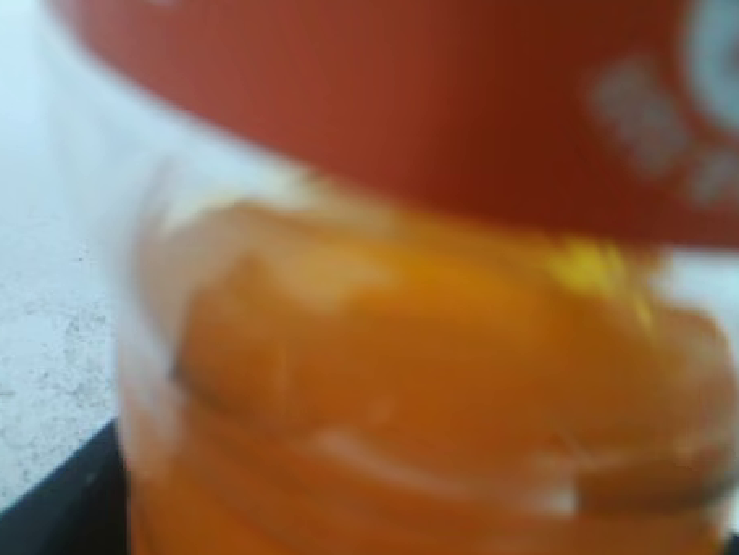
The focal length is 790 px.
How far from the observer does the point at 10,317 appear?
15.3 centimetres

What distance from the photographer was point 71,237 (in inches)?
6.82

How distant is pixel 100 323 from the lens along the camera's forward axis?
154 mm

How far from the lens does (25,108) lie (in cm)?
20.9

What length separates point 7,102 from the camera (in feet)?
0.689

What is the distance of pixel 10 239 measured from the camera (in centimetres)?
17.0

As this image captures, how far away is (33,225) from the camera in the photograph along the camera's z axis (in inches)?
6.87

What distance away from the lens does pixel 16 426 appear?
134mm

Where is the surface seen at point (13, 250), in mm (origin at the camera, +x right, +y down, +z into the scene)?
(-76, -6, 167)

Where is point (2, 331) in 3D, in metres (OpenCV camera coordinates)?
(-0.070, 0.010, 0.150)

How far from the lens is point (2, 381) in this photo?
141 millimetres
